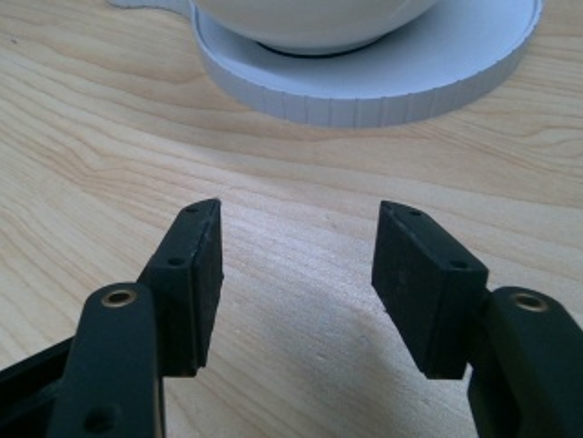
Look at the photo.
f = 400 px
**Question:** How far away from the viewer does the spot at x=48, y=375 sit (centimeters)? Leave out the unit.
**Answer:** 6.2

**Question:** Using depth, how far is the spot at x=62, y=210 from the spot at x=214, y=44 (centimeters)? Leave out the unit.
**Answer:** 10.3

**Question:** What's the spatial distance between the spot at x=500, y=28 and the spot at x=33, y=232 (centimeters)? Leave out the unit.
**Answer:** 21.2

**Question:** is the spot at x=500, y=28 more distant from the lens than the spot at x=33, y=232
**Answer:** Yep

**Question:** Find the depth of the spot at x=62, y=210. In centimeters, please. Leave out the unit.
**Answer:** 15.6

